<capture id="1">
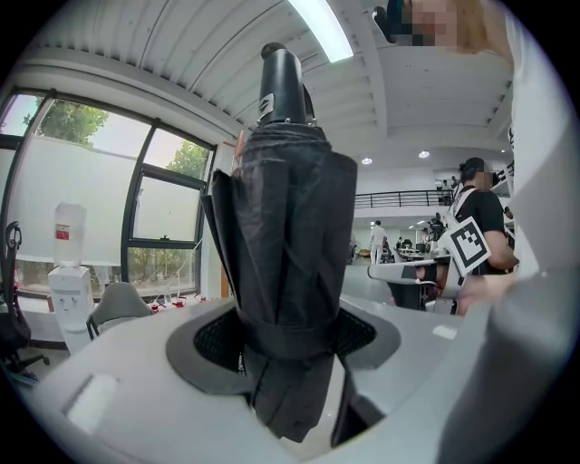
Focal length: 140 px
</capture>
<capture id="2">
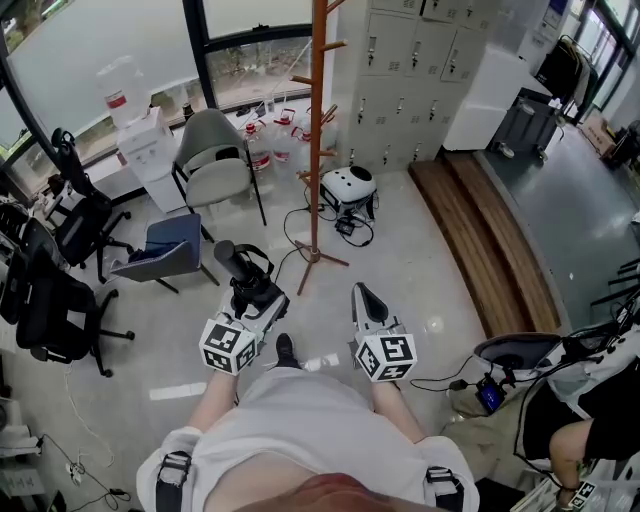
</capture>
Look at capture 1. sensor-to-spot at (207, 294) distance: 1.52 meters
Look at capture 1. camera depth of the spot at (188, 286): 1.58 meters
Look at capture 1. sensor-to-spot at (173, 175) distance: 1.35 meters
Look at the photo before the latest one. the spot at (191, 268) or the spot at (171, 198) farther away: the spot at (191, 268)
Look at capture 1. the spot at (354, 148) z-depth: 2.20 meters
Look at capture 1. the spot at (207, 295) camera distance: 1.49 meters
